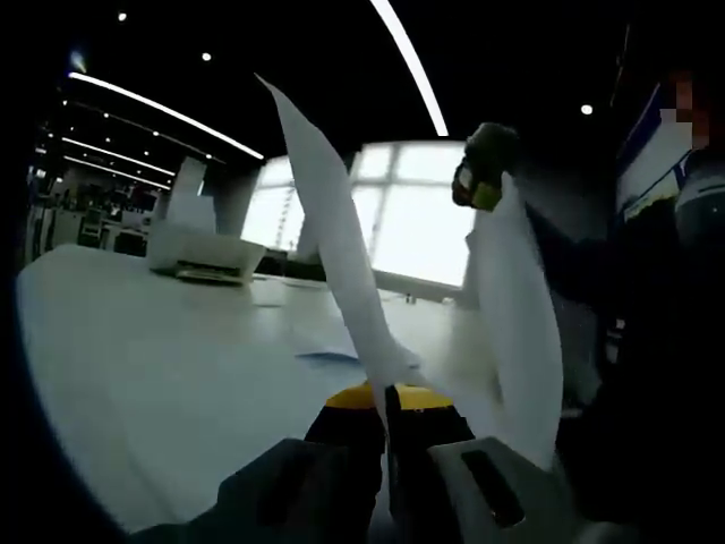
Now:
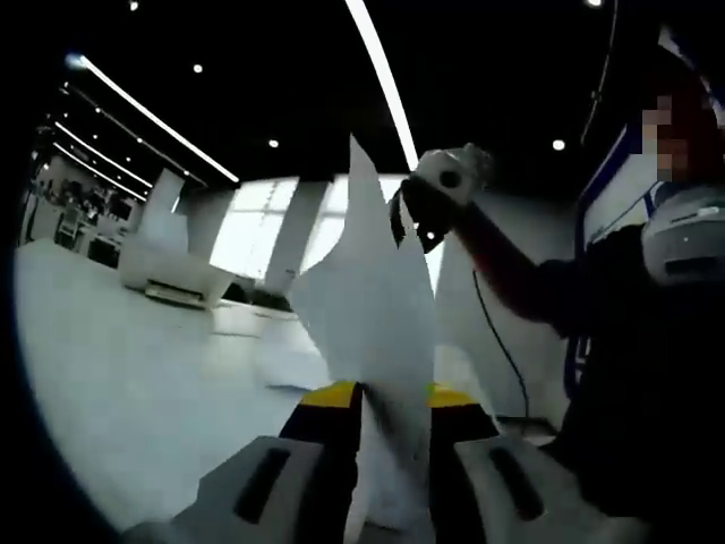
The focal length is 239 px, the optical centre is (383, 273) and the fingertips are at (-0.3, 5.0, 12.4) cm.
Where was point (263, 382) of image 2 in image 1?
[302, 353]
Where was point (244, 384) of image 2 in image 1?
[283, 356]
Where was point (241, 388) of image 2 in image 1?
[280, 360]
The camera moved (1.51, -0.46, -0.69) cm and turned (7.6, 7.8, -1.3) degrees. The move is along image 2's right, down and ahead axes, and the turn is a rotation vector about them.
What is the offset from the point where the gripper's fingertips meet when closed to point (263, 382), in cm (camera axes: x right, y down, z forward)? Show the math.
Same point in image 1: (302, 353)
Lens distortion: too large to triangulate
Depth by eye ≈ 28.6 cm
Right of the camera ≈ -17.3 cm
Down from the camera ≈ 15.7 cm
From the fingertips = (right, down, depth) − fingertips = (-17.3, 15.7, 28.6) − (-0.3, 5.0, 12.4) = (-17.0, 10.7, 16.2) cm
Would closing now pinch that exact spot? no
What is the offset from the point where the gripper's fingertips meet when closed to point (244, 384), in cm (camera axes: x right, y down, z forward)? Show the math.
Same point in image 1: (283, 356)
Lens distortion: too large to triangulate
Depth by eye ≈ 25.3 cm
Right of the camera ≈ -18.5 cm
Down from the camera ≈ 14.8 cm
From the fingertips = (right, down, depth) − fingertips = (-18.5, 14.8, 25.3) − (-0.3, 5.0, 12.4) = (-18.2, 9.8, 12.9) cm
Would closing now pinch that exact spot? no
